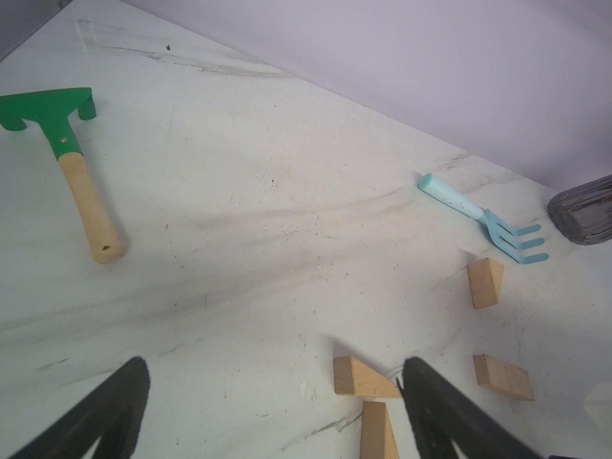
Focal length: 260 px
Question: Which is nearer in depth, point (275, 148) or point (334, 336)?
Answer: Going with point (334, 336).

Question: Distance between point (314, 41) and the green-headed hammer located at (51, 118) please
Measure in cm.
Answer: Estimated: 36.7 cm.

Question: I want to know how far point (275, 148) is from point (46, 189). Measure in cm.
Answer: That's roughly 23.5 cm.

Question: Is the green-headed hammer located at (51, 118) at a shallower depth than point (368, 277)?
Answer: yes

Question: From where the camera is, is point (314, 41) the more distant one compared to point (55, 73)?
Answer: yes

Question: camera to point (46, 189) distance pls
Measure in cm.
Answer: I'd say 19.7 cm.

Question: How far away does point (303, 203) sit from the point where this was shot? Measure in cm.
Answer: 31.0 cm or so.

